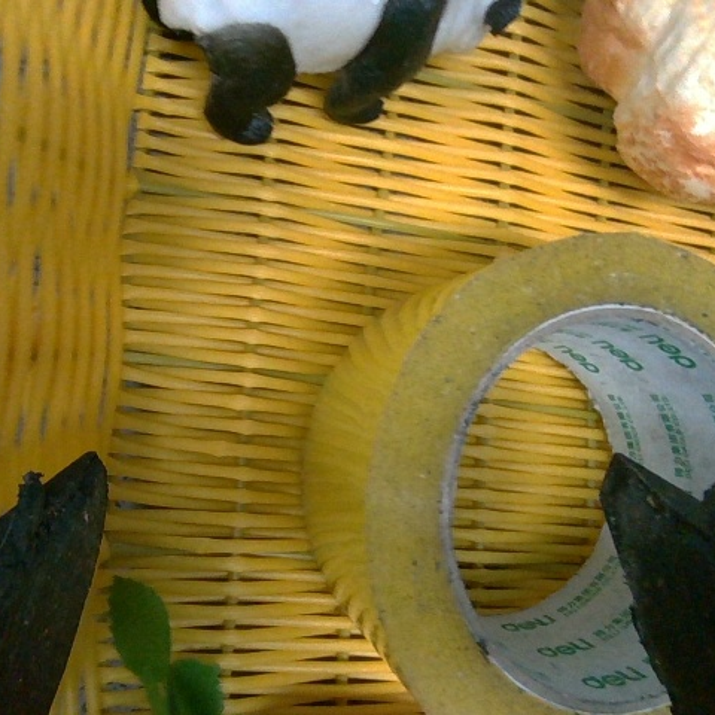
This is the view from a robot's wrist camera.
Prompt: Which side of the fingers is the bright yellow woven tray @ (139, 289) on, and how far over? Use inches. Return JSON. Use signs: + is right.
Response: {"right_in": -1.9}

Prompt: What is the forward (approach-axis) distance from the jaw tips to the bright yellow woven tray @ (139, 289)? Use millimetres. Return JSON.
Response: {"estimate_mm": 59}

